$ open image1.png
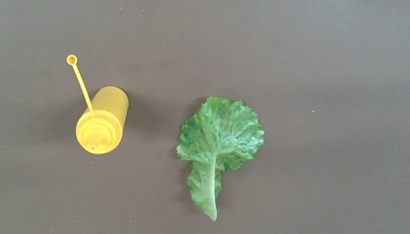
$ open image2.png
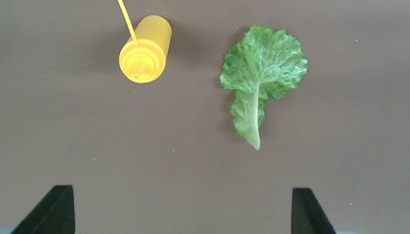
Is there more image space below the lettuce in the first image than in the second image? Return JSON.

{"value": "no"}

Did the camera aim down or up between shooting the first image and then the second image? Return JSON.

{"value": "down"}

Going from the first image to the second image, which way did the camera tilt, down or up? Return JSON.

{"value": "down"}

